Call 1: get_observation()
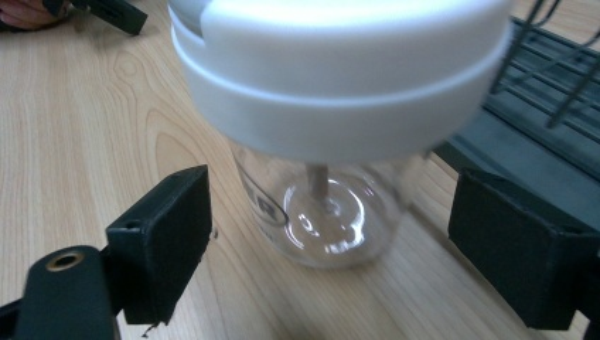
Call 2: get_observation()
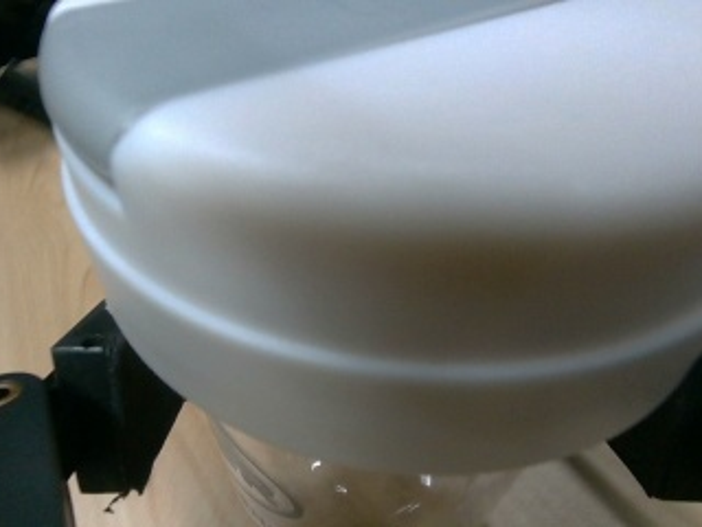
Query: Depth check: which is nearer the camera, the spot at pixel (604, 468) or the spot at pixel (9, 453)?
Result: spot at pixel (9, 453)
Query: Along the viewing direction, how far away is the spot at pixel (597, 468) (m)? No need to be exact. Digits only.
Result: 0.13
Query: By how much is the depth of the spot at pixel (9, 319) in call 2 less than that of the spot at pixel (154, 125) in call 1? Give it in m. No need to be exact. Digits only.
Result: 0.03
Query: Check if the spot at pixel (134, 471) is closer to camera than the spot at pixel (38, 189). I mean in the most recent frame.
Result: yes
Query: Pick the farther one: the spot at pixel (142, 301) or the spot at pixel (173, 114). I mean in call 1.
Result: spot at pixel (173, 114)
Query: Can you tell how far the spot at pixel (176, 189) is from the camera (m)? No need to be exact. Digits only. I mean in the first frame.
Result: 0.08
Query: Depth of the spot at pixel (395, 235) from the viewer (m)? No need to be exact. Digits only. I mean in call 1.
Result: 0.15
